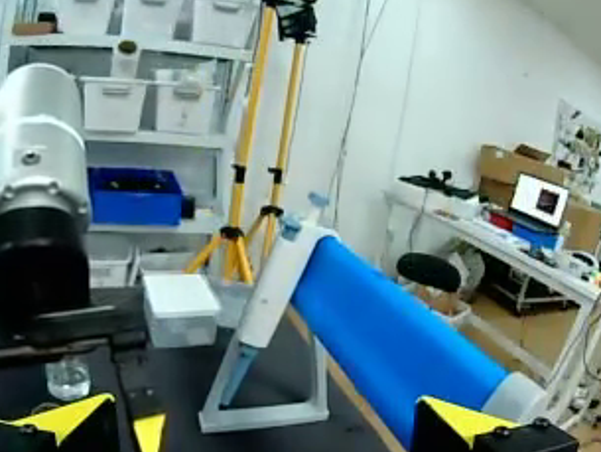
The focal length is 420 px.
depth of the surface at (x=89, y=16)
[a] 9.4 feet [b] 5.0 feet [c] 2.7 feet [d] 1.4 feet
[b]

What's farther from the viewpoint: the surface at (x=562, y=40) or the surface at (x=276, y=285)?
[a] the surface at (x=562, y=40) [b] the surface at (x=276, y=285)
[a]

In this picture, how far from the camera is the surface at (x=467, y=103)?
[a] 2.7 feet [b] 5.2 feet [c] 1.4 feet [d] 9.9 feet
[d]

Give the depth of the surface at (x=345, y=218) relative to the camera.
[a] 18.6 feet [b] 9.5 feet [c] 72.1 feet [d] 36.6 feet
[b]

